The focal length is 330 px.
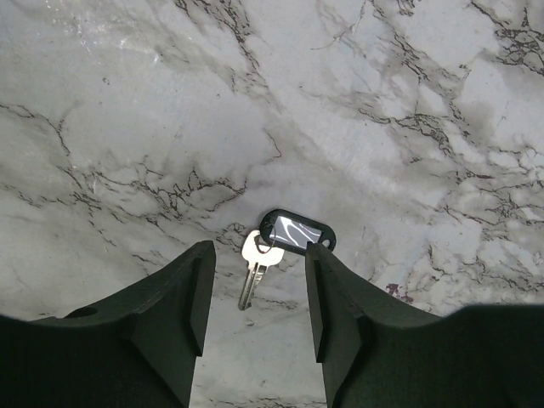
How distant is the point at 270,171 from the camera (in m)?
0.18

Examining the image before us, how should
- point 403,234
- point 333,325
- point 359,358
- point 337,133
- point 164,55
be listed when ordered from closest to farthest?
point 359,358, point 333,325, point 164,55, point 337,133, point 403,234

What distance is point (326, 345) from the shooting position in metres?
0.10

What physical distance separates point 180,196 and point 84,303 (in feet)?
0.27

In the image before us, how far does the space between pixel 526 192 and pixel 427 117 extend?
0.313 ft

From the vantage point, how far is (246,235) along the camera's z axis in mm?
192

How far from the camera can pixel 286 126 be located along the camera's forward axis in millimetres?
180

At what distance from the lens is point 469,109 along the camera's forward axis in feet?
0.65

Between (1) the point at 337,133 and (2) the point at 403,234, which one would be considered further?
(2) the point at 403,234

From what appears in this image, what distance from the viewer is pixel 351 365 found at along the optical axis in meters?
0.07

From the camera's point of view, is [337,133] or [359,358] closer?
[359,358]

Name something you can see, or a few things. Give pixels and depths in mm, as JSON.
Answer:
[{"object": "marble tabletop", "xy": [128, 127], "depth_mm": 166}, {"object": "small silver key", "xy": [252, 274], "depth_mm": 199}, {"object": "black oval tag", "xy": [297, 232], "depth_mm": 197}]

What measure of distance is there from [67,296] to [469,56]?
264mm

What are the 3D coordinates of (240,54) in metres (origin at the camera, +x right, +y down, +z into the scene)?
(-0.017, -0.077, 0.167)

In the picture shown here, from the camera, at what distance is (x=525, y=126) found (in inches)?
8.23

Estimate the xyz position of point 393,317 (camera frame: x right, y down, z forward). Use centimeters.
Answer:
(2.5, 2.3, 7.0)

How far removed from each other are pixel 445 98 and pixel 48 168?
219mm

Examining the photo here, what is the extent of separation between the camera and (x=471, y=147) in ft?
0.67
